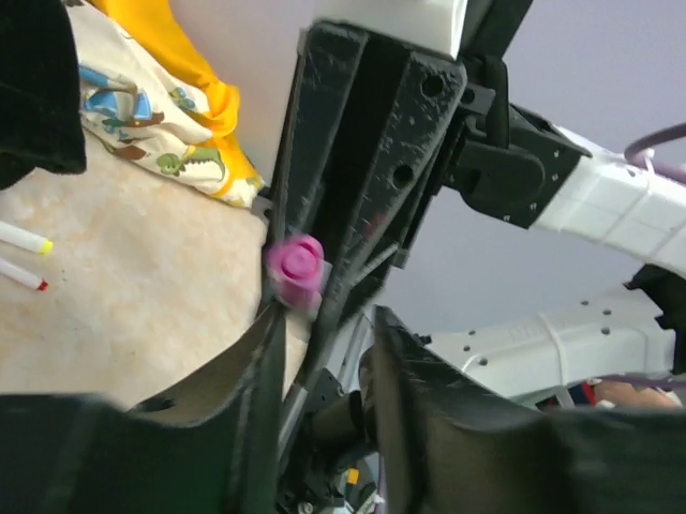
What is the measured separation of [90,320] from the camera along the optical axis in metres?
0.341

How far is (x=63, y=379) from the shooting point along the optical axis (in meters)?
0.299

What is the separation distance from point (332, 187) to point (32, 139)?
8.70 inches

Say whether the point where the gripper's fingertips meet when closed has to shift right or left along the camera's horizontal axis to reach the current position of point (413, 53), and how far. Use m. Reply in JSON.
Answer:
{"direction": "right", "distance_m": 0.030}

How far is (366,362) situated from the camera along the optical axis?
47.2 centimetres

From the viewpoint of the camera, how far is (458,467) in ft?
0.164

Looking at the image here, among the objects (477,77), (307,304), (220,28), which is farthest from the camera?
(220,28)

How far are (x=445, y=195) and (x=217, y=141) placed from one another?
33.4 centimetres

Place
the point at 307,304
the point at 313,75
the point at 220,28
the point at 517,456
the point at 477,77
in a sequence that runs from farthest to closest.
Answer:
1. the point at 220,28
2. the point at 477,77
3. the point at 313,75
4. the point at 307,304
5. the point at 517,456

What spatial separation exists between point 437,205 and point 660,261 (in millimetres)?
380

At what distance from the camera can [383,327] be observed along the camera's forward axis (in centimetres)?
12.3

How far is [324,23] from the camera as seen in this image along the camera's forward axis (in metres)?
0.173

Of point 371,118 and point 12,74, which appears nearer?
point 371,118

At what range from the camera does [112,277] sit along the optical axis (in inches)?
14.97

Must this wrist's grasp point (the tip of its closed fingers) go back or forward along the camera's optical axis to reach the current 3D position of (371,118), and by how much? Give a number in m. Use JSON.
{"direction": "forward", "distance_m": 0.032}

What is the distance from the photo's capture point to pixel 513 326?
0.414m

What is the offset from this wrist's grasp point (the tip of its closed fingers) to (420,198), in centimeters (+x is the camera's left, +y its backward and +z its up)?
(-3.9, -5.8, 4.5)

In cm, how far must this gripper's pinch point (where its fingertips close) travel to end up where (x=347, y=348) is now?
51.6

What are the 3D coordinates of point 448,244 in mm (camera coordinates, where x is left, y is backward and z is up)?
(-160, -709, 19)

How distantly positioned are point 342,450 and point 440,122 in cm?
36.7

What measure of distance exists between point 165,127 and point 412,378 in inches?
17.78

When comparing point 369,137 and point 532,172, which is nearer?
point 369,137

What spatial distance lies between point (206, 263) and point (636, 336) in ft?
1.334

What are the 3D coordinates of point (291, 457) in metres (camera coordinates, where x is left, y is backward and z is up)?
(0.049, -0.430, -0.188)

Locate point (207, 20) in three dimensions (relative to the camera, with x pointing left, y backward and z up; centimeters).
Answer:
(19.7, -66.1, 34.3)

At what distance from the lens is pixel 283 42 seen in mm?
654

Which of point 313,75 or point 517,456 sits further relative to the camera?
point 313,75
